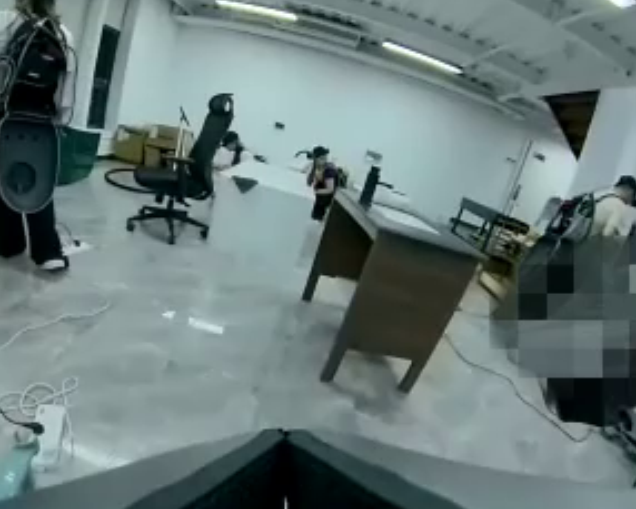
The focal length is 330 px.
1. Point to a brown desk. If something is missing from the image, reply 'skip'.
(399,287)
